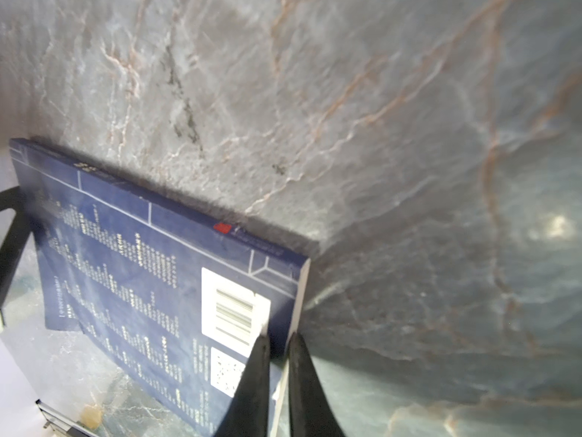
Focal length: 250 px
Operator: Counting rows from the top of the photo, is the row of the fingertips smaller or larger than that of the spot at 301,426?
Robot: The row number is smaller for the fingertips.
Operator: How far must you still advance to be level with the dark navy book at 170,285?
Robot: 2.1 centimeters ahead.
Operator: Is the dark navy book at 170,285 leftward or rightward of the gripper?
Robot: Confirmed: left.
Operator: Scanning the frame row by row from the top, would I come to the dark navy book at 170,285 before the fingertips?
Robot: Yes.
